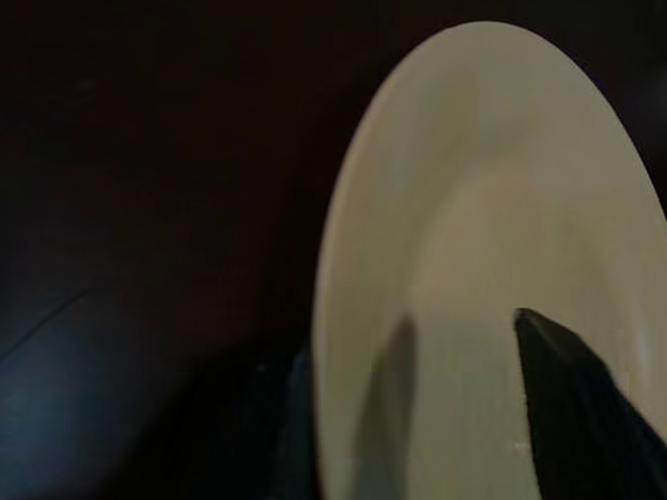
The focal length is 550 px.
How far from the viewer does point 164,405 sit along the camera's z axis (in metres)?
0.096

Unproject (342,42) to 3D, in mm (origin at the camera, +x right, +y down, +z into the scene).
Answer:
(3, -57, 151)

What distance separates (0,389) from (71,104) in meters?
0.050

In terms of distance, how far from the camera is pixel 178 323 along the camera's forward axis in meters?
0.104

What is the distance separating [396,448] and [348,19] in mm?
115

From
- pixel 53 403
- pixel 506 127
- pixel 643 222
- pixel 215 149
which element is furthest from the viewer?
pixel 643 222

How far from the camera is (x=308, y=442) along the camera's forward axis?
0.080 m

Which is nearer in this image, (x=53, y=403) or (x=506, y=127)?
(x=53, y=403)

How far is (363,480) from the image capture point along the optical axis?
0.096 meters

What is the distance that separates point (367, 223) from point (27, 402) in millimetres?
64

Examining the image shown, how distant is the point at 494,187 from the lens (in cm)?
16.3

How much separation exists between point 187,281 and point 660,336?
0.617 ft

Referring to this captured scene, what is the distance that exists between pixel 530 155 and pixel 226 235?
10.7 cm

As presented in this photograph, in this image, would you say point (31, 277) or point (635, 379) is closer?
point (31, 277)

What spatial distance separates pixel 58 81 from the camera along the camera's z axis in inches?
4.03

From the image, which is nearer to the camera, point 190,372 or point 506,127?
point 190,372

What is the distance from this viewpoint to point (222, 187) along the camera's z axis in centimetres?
11.8

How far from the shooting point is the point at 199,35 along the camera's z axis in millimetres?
122

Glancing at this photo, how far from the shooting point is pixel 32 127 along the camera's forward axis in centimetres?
9.8

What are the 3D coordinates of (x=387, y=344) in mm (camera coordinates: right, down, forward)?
(12, 21, 121)

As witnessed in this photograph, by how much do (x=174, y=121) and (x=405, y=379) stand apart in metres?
0.075

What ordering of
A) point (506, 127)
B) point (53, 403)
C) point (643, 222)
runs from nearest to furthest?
1. point (53, 403)
2. point (506, 127)
3. point (643, 222)

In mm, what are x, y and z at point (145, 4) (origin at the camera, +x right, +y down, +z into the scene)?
(-38, -50, 116)
